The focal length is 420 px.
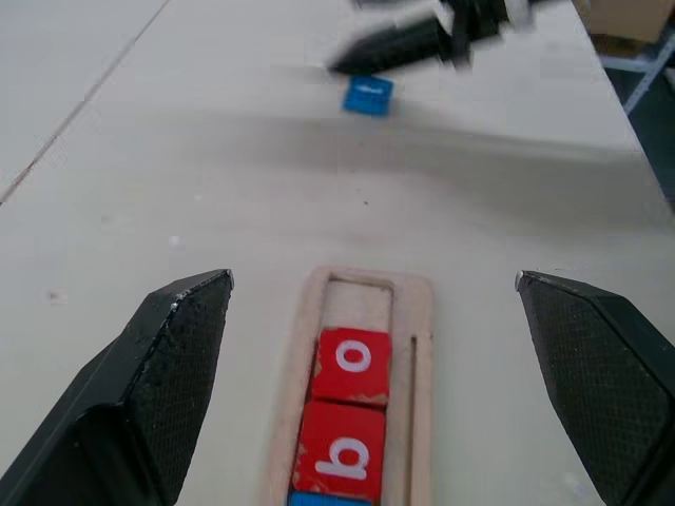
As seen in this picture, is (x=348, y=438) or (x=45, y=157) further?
(x=45, y=157)

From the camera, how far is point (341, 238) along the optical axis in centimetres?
22.2

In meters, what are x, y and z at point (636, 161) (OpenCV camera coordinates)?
(0.197, -0.062, 0.270)

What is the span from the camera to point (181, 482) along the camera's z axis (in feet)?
0.237

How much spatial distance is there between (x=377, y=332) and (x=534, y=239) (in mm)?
109

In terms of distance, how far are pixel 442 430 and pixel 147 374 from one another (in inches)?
5.32

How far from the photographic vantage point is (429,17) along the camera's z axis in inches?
9.70

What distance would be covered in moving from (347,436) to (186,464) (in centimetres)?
9.3

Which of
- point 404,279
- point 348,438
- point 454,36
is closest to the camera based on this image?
point 348,438

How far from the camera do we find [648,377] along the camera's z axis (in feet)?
0.200

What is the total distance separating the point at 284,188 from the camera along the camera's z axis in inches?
9.51

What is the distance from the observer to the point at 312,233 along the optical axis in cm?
22.3

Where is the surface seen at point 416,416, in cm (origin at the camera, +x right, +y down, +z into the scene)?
(3.2, 6.5, 16.6)

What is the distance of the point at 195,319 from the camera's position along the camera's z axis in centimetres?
8.0

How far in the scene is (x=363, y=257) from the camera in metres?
0.215

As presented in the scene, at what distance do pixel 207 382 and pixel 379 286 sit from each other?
5.08 inches

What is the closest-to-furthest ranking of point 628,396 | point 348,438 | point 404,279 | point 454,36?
point 628,396 < point 348,438 < point 404,279 < point 454,36

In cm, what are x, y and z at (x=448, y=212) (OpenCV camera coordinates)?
(6.3, -2.4, 23.4)

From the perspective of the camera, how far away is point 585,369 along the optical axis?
0.244 ft

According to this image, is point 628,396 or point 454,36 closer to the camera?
point 628,396

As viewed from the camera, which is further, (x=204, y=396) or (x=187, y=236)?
(x=187, y=236)

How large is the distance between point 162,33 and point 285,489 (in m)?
0.356

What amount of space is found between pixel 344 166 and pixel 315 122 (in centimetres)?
4.6
